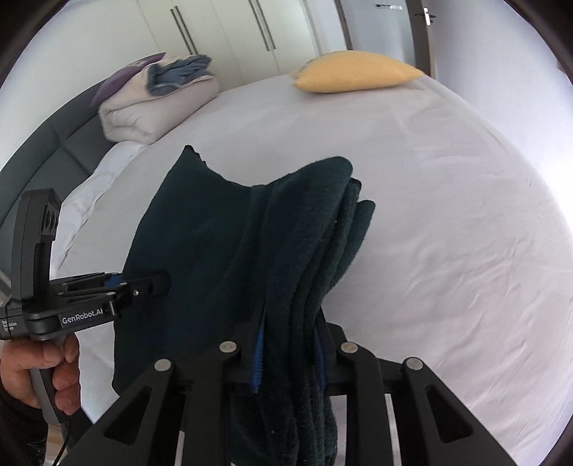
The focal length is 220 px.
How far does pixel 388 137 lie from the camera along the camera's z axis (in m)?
0.370

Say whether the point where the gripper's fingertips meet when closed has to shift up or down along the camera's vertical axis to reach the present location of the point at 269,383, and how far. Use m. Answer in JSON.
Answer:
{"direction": "down", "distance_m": 0.025}

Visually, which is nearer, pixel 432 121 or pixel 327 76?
pixel 432 121

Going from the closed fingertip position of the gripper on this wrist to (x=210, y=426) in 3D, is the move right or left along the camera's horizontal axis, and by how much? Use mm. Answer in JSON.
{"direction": "left", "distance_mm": 21}

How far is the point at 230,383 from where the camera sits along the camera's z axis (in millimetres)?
63

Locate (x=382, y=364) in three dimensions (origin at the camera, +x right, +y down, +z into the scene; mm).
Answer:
(36, 45, 69)

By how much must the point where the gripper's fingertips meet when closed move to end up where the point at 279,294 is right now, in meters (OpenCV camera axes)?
(-0.005, -0.014, -0.025)

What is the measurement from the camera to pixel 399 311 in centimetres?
18.4

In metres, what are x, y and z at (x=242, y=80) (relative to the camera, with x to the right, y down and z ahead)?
(-0.440, -1.608, 1.651)

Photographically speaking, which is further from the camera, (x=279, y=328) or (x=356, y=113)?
(x=356, y=113)

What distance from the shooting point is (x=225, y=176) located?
43.3cm

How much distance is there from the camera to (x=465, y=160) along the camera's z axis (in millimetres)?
280

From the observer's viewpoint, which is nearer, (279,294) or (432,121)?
(279,294)

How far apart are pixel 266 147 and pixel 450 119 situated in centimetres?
46.3

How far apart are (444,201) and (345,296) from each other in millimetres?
206

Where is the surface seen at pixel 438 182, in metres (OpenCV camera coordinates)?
(0.235, -0.099, 0.272)

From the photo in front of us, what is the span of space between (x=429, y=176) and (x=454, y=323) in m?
0.234

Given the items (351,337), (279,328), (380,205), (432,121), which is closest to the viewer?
(279,328)

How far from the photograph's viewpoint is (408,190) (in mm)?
272

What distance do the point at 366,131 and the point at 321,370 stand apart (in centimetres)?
46.8

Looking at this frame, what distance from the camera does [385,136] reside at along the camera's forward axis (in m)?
0.376

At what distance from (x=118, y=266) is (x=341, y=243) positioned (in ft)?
1.608

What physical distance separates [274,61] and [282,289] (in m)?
2.162

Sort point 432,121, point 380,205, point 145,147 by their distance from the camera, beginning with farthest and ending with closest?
point 145,147, point 432,121, point 380,205

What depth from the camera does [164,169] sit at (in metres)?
0.601

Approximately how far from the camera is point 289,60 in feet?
4.698

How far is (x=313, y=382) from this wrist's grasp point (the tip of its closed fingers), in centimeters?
4.9
